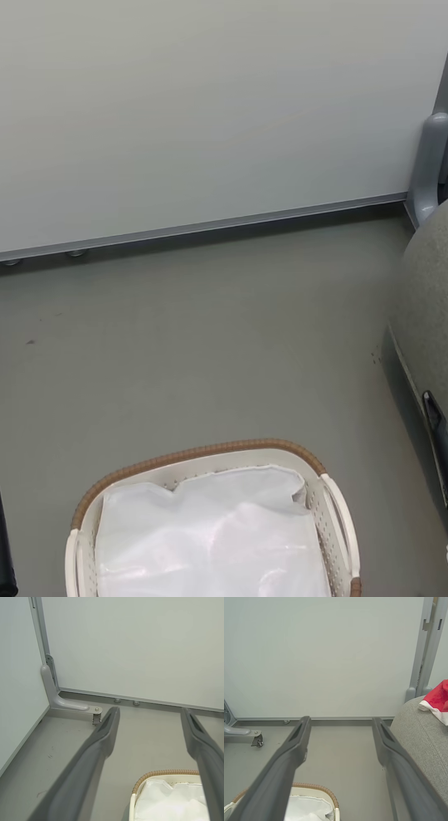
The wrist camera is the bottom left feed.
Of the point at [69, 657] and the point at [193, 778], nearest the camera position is the point at [193, 778].
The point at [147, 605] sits 53.8 cm from the camera.
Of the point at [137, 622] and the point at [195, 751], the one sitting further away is the point at [137, 622].
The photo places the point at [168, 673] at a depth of 67.8 cm.
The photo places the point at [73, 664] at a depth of 74.0 cm.
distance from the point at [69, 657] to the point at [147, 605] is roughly 39.3 cm
